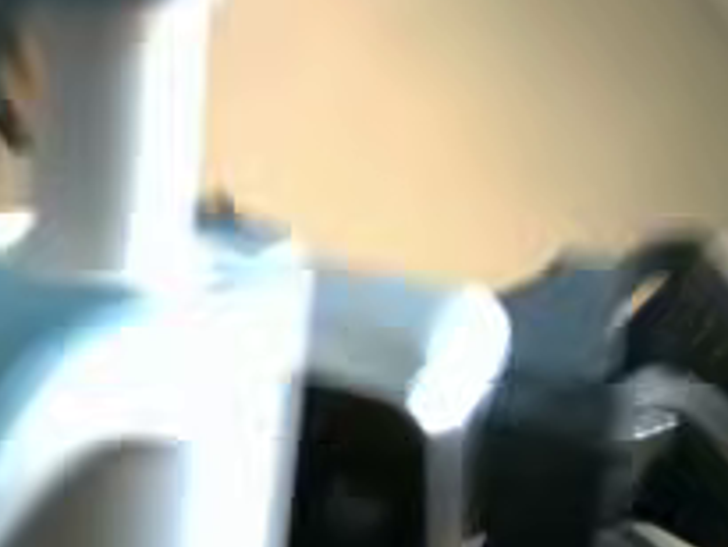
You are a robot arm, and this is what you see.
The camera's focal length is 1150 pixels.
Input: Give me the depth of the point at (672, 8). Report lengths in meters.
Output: Maybe 4.16 m.
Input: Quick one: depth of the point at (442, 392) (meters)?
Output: 0.16 m.
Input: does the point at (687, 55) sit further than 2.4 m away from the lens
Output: yes
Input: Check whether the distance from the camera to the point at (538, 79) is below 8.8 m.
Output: yes
